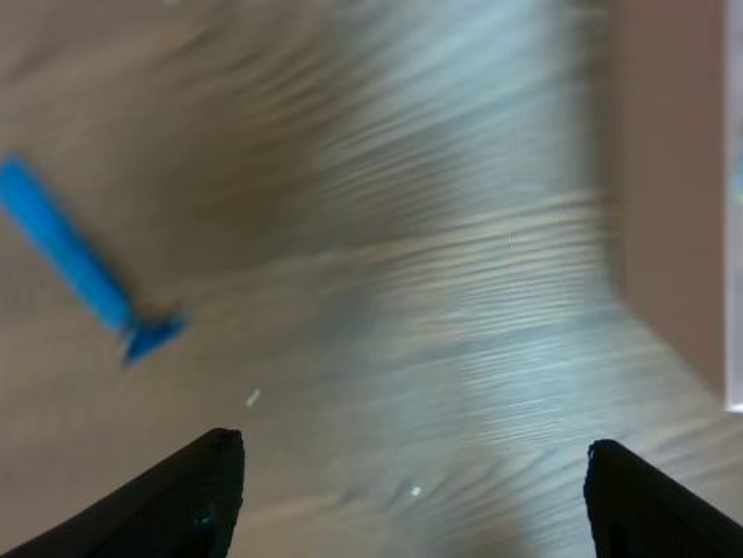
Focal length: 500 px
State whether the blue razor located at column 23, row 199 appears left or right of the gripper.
From what I can see, left.
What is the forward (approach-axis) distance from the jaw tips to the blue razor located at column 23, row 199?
Looks like 17.1 cm.
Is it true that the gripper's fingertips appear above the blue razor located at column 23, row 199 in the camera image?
No.
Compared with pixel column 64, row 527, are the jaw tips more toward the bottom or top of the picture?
The jaw tips are nearer the top of the picture than pixel column 64, row 527.
